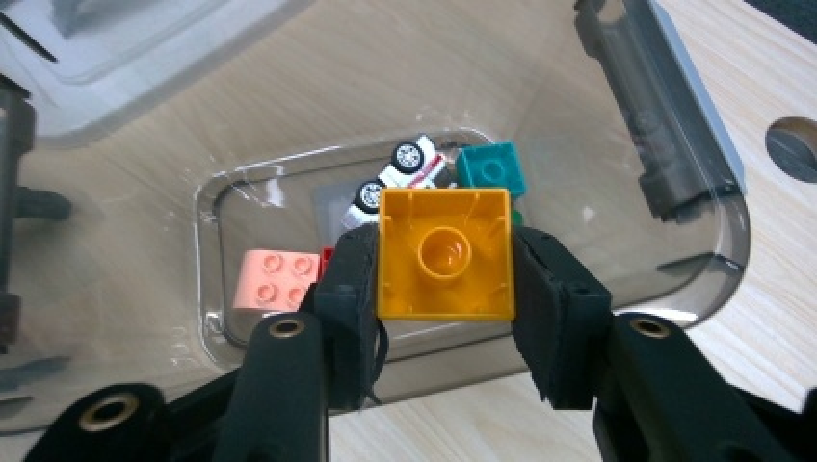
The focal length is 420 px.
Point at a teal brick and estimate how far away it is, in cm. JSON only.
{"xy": [492, 170], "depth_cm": 24.2}
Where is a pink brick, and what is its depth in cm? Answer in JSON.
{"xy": [274, 282], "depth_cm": 21.9}
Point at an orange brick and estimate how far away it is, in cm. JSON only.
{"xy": [444, 253], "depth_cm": 10.6}
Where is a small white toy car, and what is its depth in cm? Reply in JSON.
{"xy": [403, 172], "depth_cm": 21.6}
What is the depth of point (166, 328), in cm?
23.6
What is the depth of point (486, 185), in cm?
23.7
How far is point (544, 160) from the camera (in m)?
0.27
